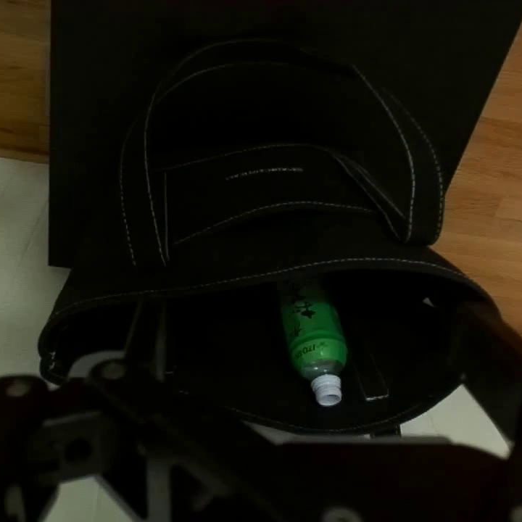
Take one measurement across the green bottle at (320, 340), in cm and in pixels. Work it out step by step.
True size ≈ 6.5 cm
Opposite edges: (288, 349), (343, 335)
Size in the image = √((343 − 288)² + (349 − 335)²) = 57 px
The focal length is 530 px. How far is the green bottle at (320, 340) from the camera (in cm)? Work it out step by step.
Depth = focal length × true size ÷ size in the image = 530 × 6.5 ÷ 57 = 60.4 cm
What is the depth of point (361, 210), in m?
0.51
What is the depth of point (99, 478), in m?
0.12
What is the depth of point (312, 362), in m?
0.58
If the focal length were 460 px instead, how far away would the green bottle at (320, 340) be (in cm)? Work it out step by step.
Depth = focal length × true size ÷ size in the image = 460 × 6.5 ÷ 57 = 52.5 cm
